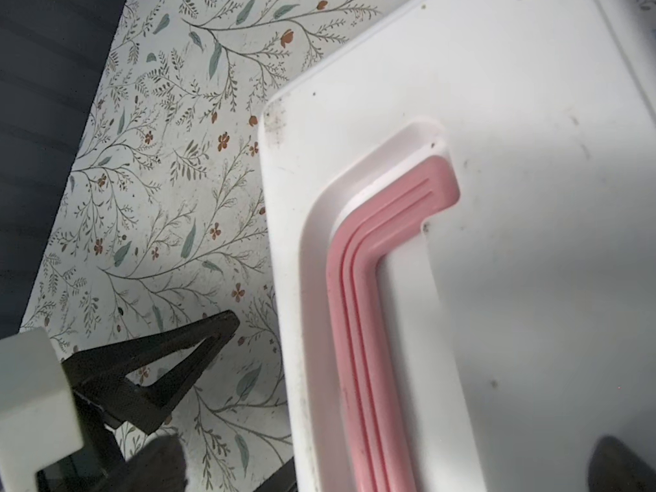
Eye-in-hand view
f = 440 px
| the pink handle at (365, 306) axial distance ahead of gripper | 5 centimetres |
